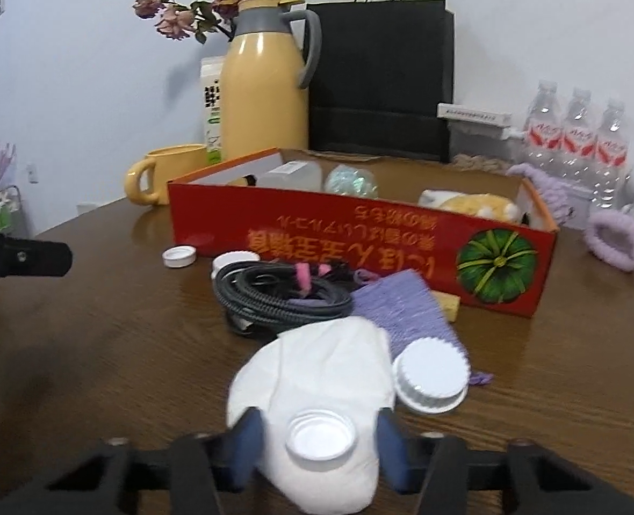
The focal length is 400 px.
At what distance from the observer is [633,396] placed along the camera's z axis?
186mm

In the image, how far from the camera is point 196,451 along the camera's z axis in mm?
81

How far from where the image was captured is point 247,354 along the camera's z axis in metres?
0.230

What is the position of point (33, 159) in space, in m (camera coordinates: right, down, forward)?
(-1.172, -0.465, 1.333)

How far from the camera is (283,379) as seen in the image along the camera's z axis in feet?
0.556

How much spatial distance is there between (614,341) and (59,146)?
161.0 cm

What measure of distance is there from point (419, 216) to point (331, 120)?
0.450m

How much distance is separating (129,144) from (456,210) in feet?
3.393

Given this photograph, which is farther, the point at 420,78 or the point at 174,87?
the point at 174,87

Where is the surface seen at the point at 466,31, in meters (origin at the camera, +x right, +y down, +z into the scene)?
(0.261, -0.419, 0.601)

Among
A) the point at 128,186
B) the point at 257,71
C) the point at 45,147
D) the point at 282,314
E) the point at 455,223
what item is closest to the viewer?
the point at 282,314

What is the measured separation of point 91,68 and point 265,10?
842 mm

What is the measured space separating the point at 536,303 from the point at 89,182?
4.491ft

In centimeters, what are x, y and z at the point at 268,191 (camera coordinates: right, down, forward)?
(-3.7, -5.2, 31.0)

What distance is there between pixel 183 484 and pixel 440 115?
1.879 feet

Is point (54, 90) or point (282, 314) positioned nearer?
point (282, 314)

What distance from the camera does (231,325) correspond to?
248 mm

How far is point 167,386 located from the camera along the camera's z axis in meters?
0.202

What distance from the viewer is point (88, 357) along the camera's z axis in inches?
8.77

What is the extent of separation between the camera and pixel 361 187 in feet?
1.458

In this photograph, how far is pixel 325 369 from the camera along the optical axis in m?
0.180

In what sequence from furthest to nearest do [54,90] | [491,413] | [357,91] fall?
[54,90], [357,91], [491,413]

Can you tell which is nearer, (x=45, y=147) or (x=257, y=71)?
(x=257, y=71)
